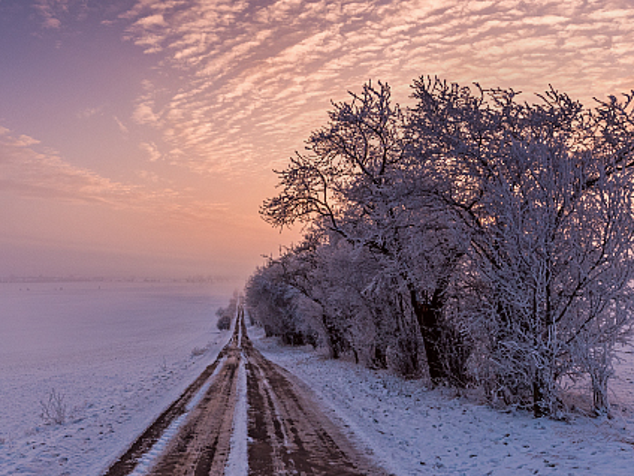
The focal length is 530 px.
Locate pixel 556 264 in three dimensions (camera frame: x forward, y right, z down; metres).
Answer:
(15.02, 5.85, 0.72)

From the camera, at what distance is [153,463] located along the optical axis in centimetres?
1073

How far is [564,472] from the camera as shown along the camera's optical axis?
35.6 feet

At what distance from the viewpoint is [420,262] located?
732 inches

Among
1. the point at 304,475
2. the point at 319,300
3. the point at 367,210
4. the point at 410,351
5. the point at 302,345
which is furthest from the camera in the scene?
the point at 302,345

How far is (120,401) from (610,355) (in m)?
15.3

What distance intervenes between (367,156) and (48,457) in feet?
50.2

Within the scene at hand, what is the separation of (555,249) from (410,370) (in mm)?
10753

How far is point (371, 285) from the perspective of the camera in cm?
1919

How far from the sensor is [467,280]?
17.7 metres

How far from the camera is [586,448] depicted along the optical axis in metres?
12.2

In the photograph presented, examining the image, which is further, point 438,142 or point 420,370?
point 420,370

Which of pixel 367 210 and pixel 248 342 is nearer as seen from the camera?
pixel 367 210

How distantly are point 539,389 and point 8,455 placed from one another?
13.4m

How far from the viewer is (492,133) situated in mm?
15916

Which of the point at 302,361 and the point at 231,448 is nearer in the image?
the point at 231,448

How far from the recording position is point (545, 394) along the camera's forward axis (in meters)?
14.8

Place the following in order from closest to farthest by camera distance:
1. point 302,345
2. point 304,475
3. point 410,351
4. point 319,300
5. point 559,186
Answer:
point 304,475
point 559,186
point 410,351
point 319,300
point 302,345

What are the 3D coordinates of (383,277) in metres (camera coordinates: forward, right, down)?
(20.68, 2.18, 1.55)

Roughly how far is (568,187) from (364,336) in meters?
15.6

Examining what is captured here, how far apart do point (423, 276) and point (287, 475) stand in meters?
9.89

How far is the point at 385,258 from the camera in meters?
20.3

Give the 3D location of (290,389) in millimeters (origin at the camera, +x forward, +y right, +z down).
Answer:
(21650, -1337, 6243)
